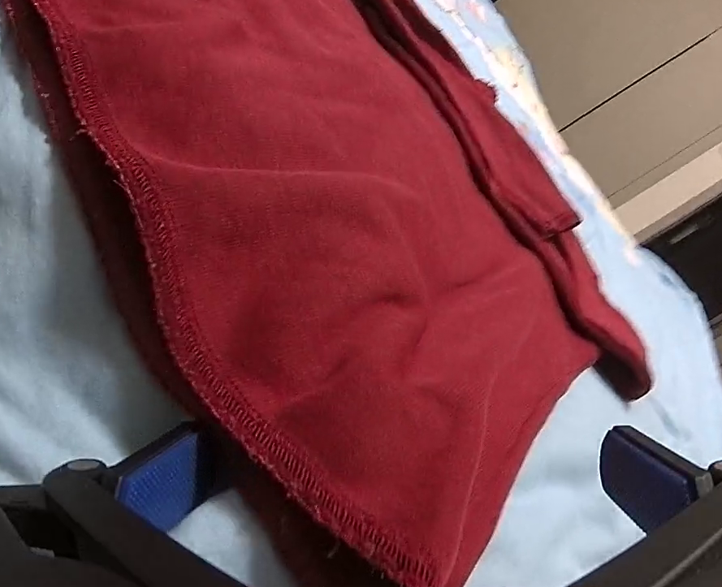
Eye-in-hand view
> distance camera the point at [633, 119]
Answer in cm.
269.2
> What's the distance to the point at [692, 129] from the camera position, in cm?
256.9
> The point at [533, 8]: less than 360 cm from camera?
Yes.
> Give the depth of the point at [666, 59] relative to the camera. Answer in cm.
257.5
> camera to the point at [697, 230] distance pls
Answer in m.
3.872
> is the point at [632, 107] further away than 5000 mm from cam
No.
